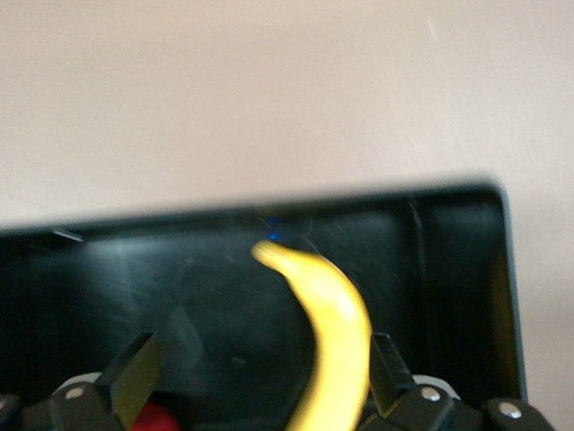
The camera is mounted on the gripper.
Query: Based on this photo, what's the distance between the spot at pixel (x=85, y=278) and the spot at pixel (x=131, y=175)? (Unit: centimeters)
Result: around 8.6 cm
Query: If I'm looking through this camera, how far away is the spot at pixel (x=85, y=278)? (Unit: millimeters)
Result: around 270 mm
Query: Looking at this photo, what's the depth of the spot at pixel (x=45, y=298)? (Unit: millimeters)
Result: around 267 mm
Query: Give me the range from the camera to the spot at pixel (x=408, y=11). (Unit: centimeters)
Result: around 27.8 cm
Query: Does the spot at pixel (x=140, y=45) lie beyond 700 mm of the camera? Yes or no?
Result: no
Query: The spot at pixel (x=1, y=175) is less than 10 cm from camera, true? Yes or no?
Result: no
